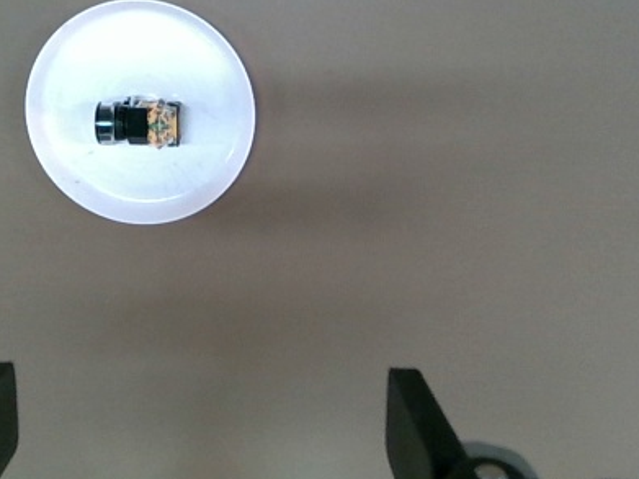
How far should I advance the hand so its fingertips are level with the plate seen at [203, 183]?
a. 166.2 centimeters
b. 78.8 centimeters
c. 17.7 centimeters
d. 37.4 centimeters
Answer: d.
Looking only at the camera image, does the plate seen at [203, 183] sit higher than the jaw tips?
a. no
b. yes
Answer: b.
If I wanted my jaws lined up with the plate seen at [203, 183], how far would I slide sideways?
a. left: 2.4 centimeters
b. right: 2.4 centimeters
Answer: a.
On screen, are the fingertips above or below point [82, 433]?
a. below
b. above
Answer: b.
